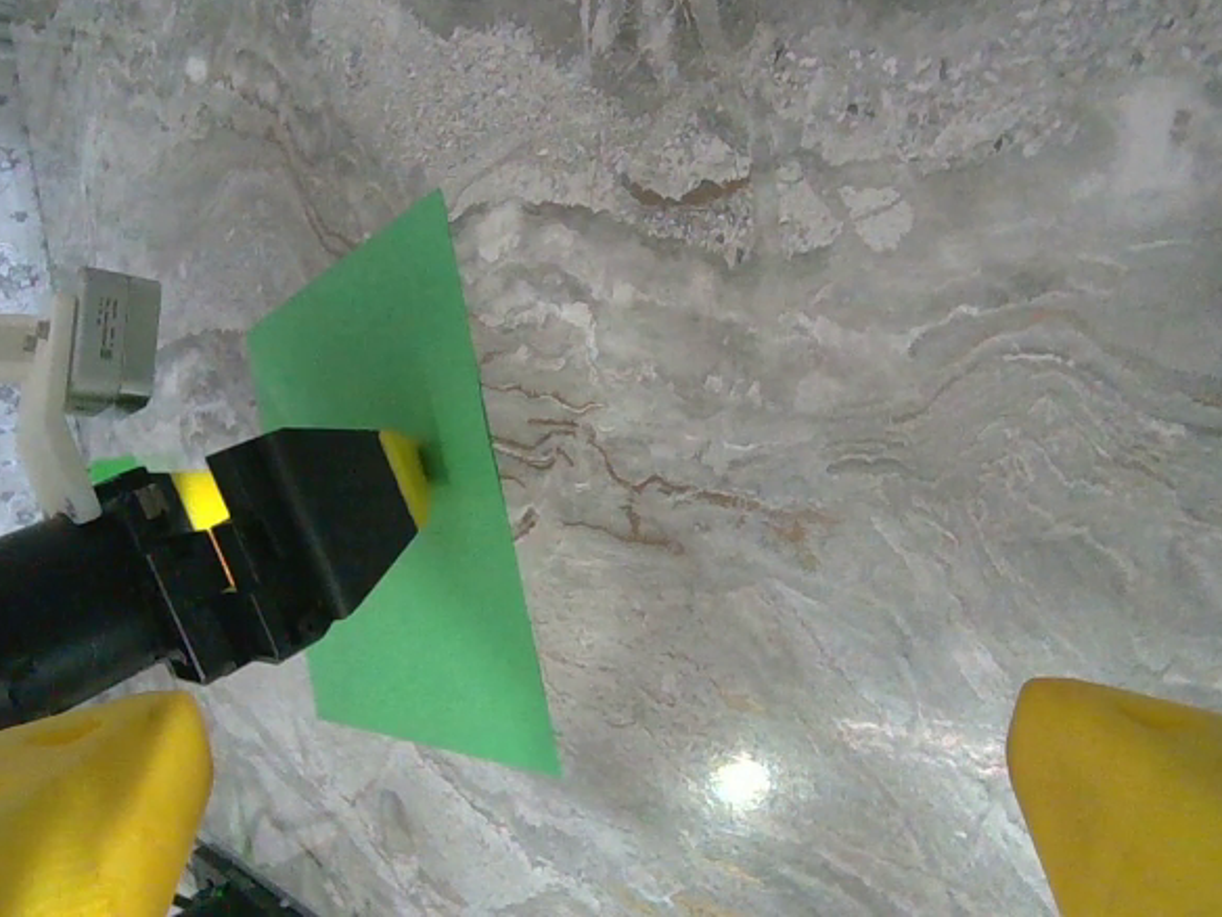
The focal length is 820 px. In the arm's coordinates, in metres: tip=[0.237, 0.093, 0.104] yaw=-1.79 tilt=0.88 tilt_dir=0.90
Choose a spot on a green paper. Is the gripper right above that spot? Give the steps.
Green paper: at (434, 664)
Spot straight below the gripper: (966, 560)
Gap right in the image ≈ -0.201 m
Gap up in the image ≈ -0.080 m
Image right, in the arm's axes = (cos(yaw), sin(yaw)) = (cos(-1.79), sin(-1.79)) = (-0.217, -0.976)
Image up, in the arm's axes = (-sin(yaw), cos(yaw)) = (0.976, -0.217)
Move = gap right · image right + gap up · image up = -0.201 · (-0.217, -0.976) + (-0.080) · (0.976, -0.217) = (-0.034, 0.214) m
New position = tip + move = (0.237, 0.093) + (-0.034, 0.214) = (0.203, 0.307) m
Distance to move = √((-0.034)² + 0.214²) = 0.217 m
Lined up (within 0.02 m)? 0.217 ≥ 0.02, so no
